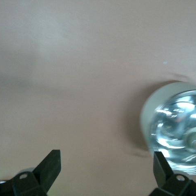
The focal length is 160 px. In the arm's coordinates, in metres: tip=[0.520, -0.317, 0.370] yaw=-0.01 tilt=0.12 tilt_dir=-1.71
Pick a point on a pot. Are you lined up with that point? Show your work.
Pot: at (161, 110)
Spot straight below the gripper: (115, 95)
Gap right in the picture ≈ 0.119 m
Gap up in the picture ≈ -0.019 m
Picture right, in the arm's axes = (cos(yaw), sin(yaw)) = (cos(-0.01), sin(-0.01)) = (1.000, -0.010)
Picture up, in the arm's axes = (-sin(yaw), cos(yaw)) = (0.010, 1.000)
Move = gap right × picture right + gap up × picture up = 0.119 × (1.000, -0.010) + (-0.019) × (0.010, 1.000) = (0.119, -0.020) m
New position = tip + move = (0.520, -0.317) + (0.119, -0.020) = (0.639, -0.337) m
Distance to move = √(0.119² + (-0.020)²) = 0.121 m
Lined up (within 0.02 m)? 0.121 ≥ 0.02, so no
